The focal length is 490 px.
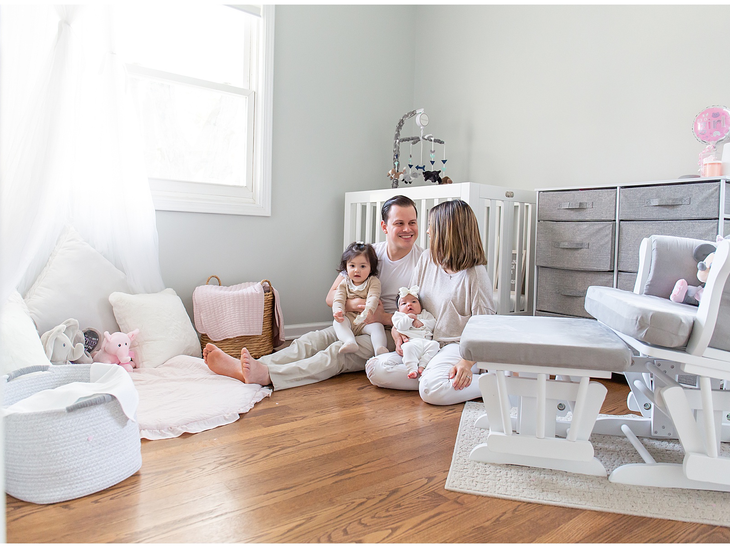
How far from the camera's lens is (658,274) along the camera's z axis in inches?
58.6

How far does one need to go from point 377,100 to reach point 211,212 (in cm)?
140

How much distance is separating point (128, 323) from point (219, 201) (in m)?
0.88

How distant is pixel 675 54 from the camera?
2.30 metres

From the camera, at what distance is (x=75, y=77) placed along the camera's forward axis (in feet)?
6.07

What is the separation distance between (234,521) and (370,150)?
2641mm

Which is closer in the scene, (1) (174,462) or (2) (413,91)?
(1) (174,462)

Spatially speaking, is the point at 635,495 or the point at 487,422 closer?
the point at 635,495

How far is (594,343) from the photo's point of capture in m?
1.16

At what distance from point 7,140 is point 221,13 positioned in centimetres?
154

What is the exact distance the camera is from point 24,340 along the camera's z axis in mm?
1510

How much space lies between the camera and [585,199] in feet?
7.41

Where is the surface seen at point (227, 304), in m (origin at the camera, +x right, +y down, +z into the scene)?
(-0.64, 0.14, 2.29)

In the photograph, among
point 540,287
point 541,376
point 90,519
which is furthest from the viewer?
point 540,287

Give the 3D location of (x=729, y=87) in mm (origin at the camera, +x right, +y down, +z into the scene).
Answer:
(1581, -808, 2142)

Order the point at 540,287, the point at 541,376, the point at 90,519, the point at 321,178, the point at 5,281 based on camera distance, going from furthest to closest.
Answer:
the point at 321,178 → the point at 540,287 → the point at 5,281 → the point at 541,376 → the point at 90,519

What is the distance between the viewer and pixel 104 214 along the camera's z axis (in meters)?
2.09

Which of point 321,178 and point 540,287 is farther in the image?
point 321,178

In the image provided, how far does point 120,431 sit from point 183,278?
1.43m

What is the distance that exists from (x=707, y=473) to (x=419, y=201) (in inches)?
73.8

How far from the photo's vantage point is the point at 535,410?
1290 millimetres

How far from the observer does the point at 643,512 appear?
106 centimetres

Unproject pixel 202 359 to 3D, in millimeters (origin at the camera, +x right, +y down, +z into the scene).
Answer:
(-705, 371, 2127)
